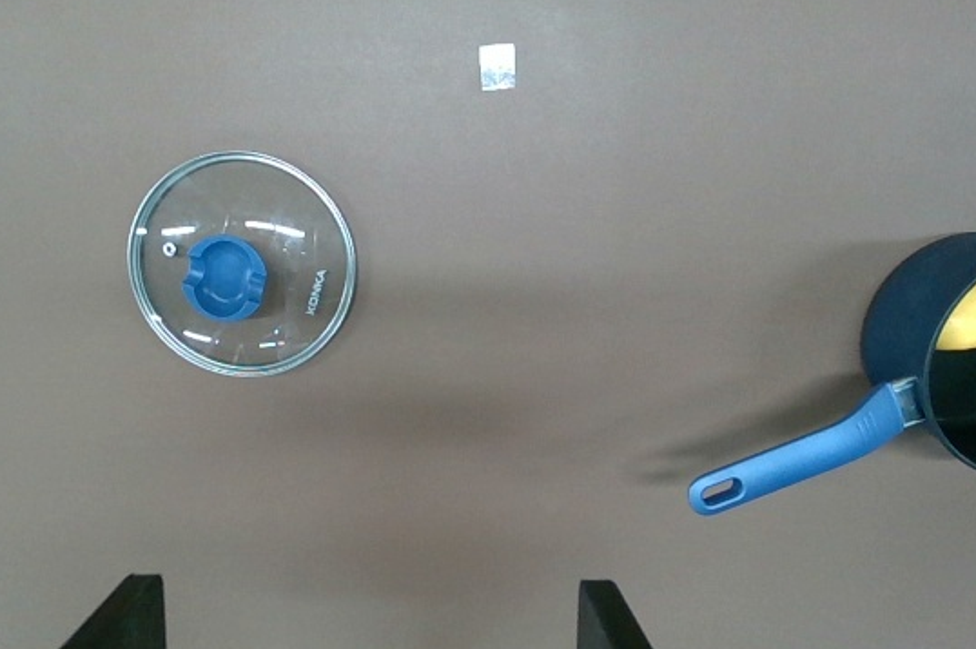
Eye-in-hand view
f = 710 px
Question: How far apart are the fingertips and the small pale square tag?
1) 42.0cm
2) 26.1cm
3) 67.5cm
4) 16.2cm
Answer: 1) 42.0cm

